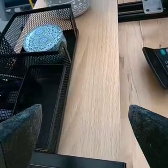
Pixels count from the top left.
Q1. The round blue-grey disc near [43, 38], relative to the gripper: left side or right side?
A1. Left.

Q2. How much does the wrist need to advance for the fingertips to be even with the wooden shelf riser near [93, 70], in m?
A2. 0.117 meters.

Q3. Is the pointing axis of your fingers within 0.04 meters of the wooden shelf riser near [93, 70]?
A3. Yes.

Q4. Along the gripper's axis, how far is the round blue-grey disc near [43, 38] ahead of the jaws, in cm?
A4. 13.1 centimeters.

